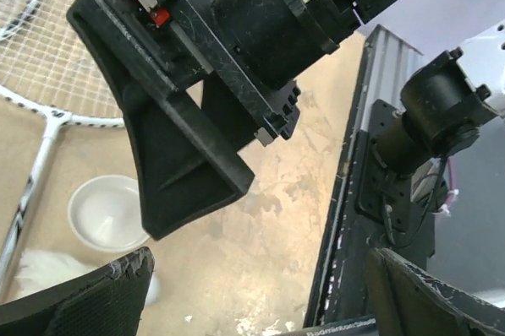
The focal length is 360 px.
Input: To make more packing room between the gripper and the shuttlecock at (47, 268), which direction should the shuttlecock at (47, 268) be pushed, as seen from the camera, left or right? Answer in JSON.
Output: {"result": "left"}
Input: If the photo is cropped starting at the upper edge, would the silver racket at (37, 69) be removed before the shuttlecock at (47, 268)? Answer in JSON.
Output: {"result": "yes"}
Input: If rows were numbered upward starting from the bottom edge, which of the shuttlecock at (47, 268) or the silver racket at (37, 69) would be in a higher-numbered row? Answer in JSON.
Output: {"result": "the silver racket"}
